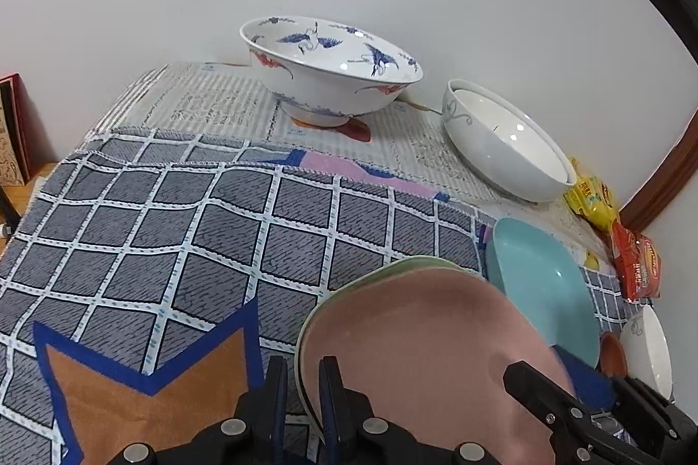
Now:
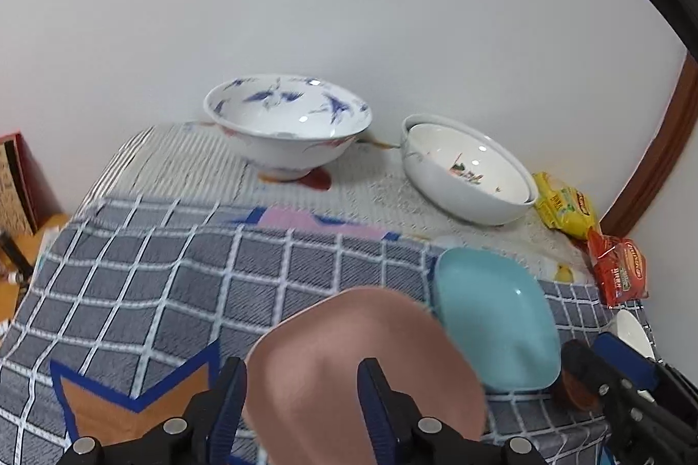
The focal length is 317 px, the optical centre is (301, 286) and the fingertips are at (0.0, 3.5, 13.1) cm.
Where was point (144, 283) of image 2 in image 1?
[159, 225]
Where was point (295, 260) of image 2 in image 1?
[345, 211]
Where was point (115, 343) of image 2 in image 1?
[120, 300]
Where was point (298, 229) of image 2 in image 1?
[346, 177]
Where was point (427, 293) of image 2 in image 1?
[479, 262]
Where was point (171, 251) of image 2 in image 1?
[193, 190]
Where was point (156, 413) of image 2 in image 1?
[177, 397]
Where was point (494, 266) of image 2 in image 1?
[540, 243]
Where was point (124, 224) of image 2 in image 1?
[135, 159]
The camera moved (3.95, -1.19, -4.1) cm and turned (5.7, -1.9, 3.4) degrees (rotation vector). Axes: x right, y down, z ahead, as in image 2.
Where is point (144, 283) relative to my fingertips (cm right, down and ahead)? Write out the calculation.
In image 1: (159, 225)
Lens distortion: too large to triangulate
Depth by eye ~ 22.8 cm
Right of the camera ~ -12.4 cm
Down from the camera ~ -0.2 cm
From the fingertips = (right, down, depth) - fingertips = (-12.4, -0.2, 22.8) - (0.0, 3.5, 13.1) = (-12.4, -3.7, 9.7) cm
Between the fingers? no
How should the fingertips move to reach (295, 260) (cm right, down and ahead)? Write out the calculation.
In image 1: (345, 211)
Lens distortion: small
Corrected for the turn = (345, 211) rotated by (-5.7, 1.9, -3.4) degrees = (351, 241)
Disparity in x = 351 - 295 = 56 px
Pixels from centre = 351 - 301 = 50 px
Depth = (focal length * move right - pixels from centre * move ahead) / disparity = (317 * 3.95 - 50 * (-4.1)) / 56 = (1252.15 - (-205)) / 56 = 1457.15 / 56 = 26.0 cm
Right of the camera = (x - centre x) * depth / focal length = (295 - 301) * 26.0 / 317 = -0.5 cm
Down from the camera = (y - centre y) * depth / focal length = (260 - 286) * 26.0 / 317 = -2.1 cm
From the fingertips = (right, down, depth) - fingertips = (-0.5, -2.1, 26.0) - (0.0, 3.5, 13.1) = (-0.5, -5.6, 12.9) cm
Between the fingers? no
